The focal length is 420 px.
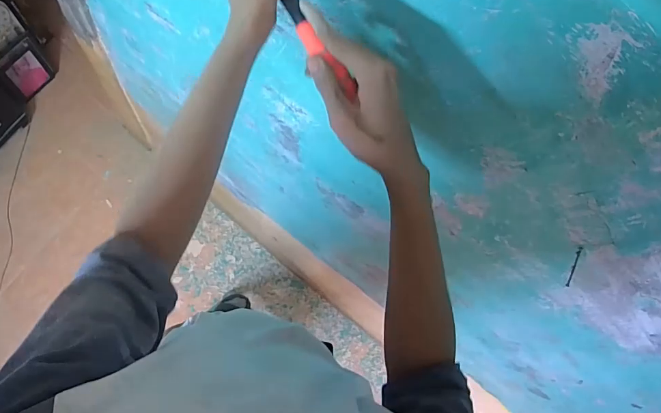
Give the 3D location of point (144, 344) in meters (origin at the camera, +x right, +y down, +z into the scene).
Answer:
(-0.138, 0.114, 0.296)

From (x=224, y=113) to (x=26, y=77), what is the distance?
228.1cm

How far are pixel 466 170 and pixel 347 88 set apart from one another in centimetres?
26.5

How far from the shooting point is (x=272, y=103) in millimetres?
771

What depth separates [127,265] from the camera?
0.32m

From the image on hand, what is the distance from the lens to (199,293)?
6.631 feet

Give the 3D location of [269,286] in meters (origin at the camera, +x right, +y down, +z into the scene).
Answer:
(-0.306, 0.419, 2.175)

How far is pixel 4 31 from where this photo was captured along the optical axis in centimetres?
161.3

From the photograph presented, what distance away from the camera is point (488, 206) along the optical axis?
602 mm

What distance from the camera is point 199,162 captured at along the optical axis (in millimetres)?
375

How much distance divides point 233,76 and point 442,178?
0.38 meters

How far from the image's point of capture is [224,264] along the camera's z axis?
2.11m

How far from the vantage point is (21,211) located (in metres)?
1.89

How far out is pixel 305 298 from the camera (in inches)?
86.12

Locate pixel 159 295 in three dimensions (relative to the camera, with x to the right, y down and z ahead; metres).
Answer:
(-0.144, 0.081, 0.341)
